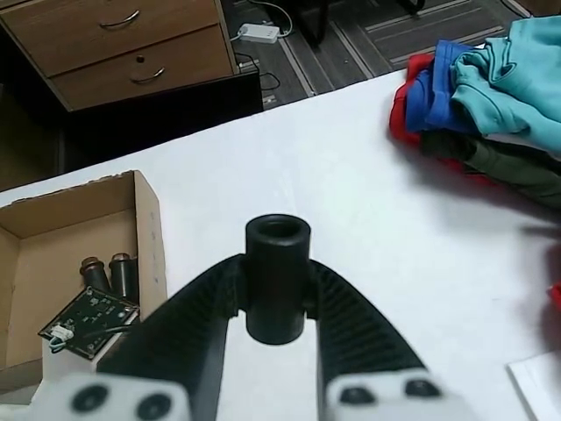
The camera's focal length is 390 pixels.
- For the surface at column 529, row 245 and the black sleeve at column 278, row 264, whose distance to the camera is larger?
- the surface at column 529, row 245
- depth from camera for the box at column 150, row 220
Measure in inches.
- 14.1 in
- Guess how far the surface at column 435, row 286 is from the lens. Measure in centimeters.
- 32.7 cm
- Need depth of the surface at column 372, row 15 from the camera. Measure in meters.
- 1.692 m
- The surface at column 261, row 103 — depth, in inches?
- 44.7 in
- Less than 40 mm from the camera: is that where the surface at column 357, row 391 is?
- no
